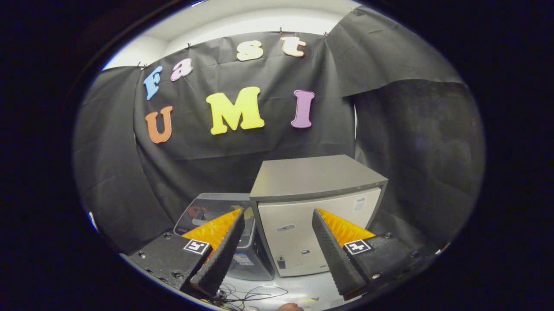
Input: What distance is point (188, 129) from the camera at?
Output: The depth is 43.8 centimetres.
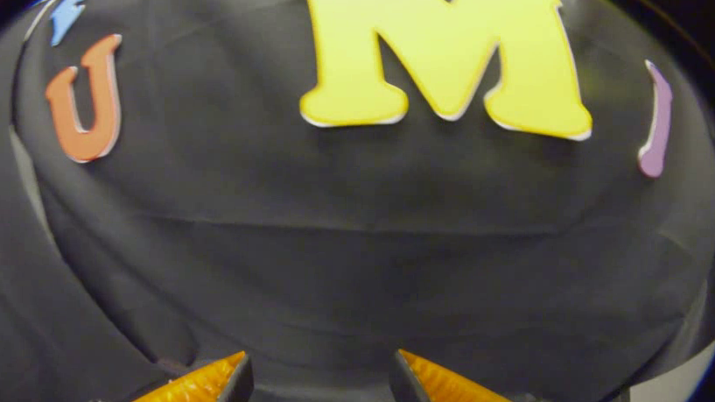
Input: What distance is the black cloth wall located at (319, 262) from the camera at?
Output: The depth is 42.5 centimetres.
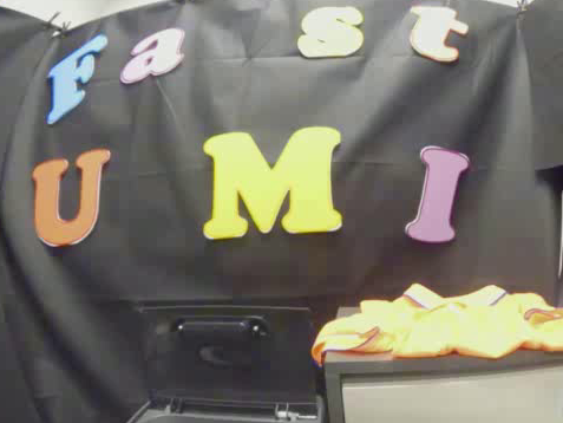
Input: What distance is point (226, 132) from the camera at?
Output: The depth is 105.6 centimetres.
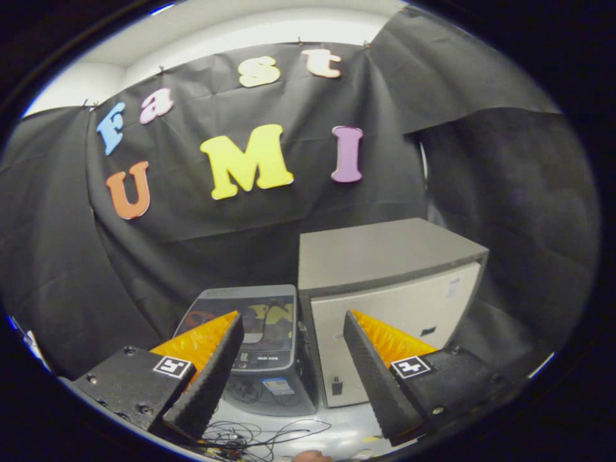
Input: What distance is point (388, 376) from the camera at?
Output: The depth is 6.4 centimetres.
